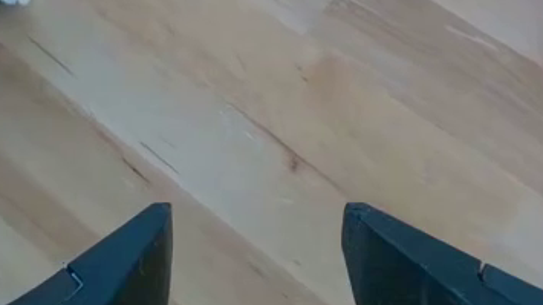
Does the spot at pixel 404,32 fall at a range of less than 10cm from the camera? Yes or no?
no
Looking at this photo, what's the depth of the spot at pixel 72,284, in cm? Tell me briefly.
The spot at pixel 72,284 has a depth from the camera of 7cm.
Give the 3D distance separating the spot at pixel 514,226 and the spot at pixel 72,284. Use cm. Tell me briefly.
The straight-line distance between the spot at pixel 514,226 and the spot at pixel 72,284 is 20cm.
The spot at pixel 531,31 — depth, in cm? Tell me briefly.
The spot at pixel 531,31 sits 22cm from the camera.
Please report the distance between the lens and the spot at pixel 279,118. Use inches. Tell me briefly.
The spot at pixel 279,118 lies at roughly 9in from the camera.
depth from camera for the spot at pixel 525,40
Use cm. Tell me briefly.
From the viewpoint of this photo, the spot at pixel 525,40 is 22cm away.
